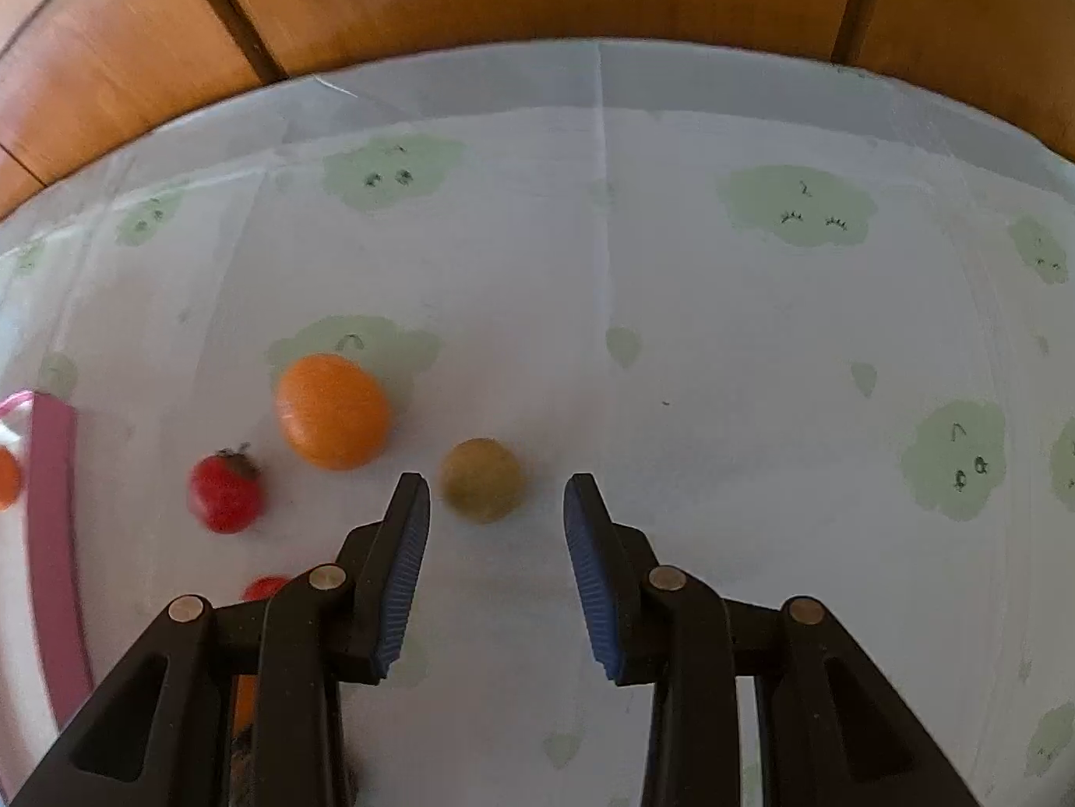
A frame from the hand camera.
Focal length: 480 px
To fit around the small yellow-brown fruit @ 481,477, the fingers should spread one inch.
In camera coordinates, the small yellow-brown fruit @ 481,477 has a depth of five inches.
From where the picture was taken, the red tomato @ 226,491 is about five inches away.
